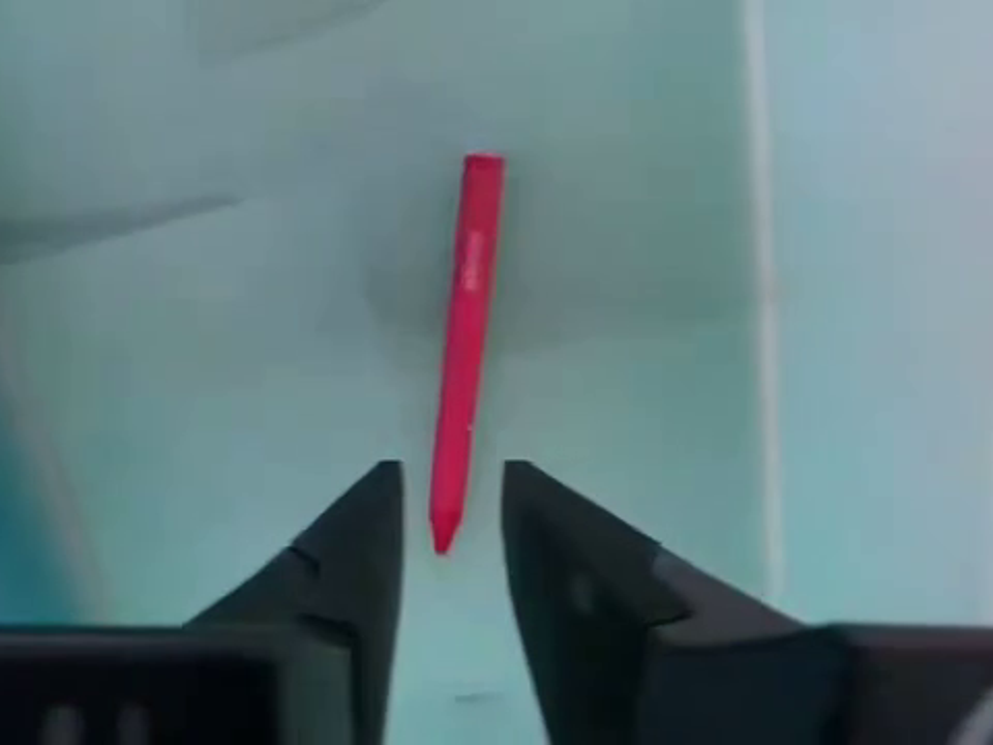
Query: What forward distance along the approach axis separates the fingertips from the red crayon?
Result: approx. 3.8 centimetres
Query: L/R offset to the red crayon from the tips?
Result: right 0.5 centimetres
